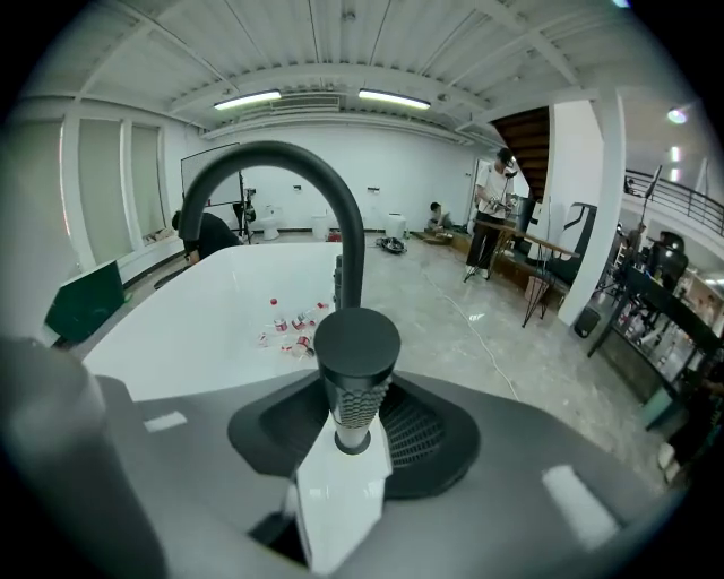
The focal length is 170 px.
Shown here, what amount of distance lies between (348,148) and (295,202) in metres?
1.817

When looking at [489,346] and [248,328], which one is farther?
[489,346]

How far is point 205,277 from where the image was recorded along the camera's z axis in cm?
68.3

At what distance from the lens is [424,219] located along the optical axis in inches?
171.43

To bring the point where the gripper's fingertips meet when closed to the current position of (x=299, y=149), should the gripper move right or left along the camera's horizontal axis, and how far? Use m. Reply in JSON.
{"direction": "left", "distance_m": 0.044}

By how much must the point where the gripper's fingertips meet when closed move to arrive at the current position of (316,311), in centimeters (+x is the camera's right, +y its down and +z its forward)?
(-23.8, 9.6, 85.6)

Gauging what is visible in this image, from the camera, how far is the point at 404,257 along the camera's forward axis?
2.713 metres

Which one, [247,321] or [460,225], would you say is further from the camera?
[460,225]

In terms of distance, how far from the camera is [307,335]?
2.882ft

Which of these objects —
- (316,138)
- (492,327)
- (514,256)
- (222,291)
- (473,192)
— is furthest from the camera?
(473,192)

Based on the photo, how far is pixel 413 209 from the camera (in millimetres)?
4199

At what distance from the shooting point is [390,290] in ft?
5.693

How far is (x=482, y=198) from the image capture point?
70.31 inches

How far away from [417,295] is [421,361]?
2.637 feet

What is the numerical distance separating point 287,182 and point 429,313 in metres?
4.172

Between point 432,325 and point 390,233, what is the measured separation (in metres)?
3.047

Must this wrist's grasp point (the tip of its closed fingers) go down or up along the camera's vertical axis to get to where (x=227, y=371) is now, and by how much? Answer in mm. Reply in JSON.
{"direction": "down", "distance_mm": 361}

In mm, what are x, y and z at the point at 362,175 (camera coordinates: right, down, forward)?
(94, -2636, 3691)

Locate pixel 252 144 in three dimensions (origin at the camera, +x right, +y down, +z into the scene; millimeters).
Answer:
(-92, -124, 109)

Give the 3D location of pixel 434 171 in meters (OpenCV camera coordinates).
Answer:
(1.972, -2.960, 3.727)

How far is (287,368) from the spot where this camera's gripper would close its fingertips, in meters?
0.788

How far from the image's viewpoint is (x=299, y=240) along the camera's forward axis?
3594 millimetres

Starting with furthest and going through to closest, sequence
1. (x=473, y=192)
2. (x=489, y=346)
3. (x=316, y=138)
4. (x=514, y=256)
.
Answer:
(x=473, y=192), (x=316, y=138), (x=514, y=256), (x=489, y=346)

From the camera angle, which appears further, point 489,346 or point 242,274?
point 489,346

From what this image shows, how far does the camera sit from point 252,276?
35.46 inches

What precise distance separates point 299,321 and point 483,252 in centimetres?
255.8

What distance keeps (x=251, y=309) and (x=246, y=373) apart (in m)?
0.382
